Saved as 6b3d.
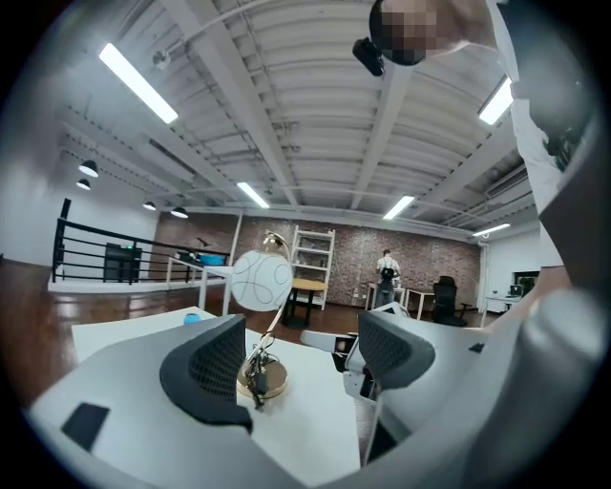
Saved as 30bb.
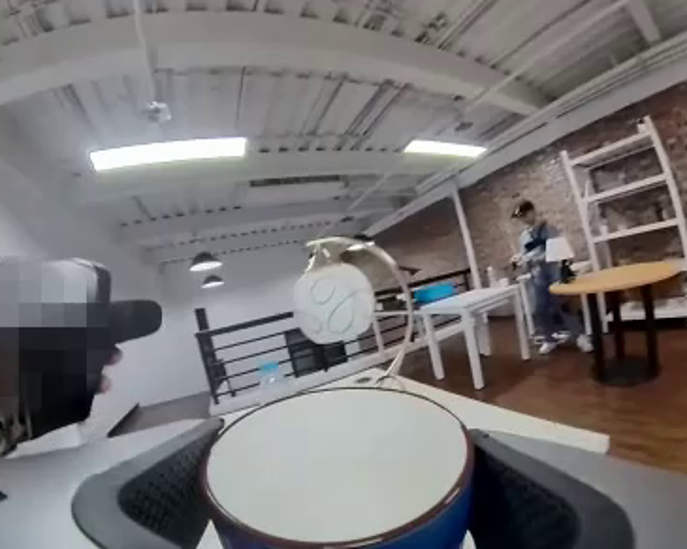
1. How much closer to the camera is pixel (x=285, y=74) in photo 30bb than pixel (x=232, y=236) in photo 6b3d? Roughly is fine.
2.6 m
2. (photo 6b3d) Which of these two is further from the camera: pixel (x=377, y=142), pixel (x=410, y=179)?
pixel (x=410, y=179)
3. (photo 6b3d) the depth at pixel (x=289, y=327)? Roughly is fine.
2.2 m
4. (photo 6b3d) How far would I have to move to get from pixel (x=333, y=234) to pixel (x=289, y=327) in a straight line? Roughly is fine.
2.4 m
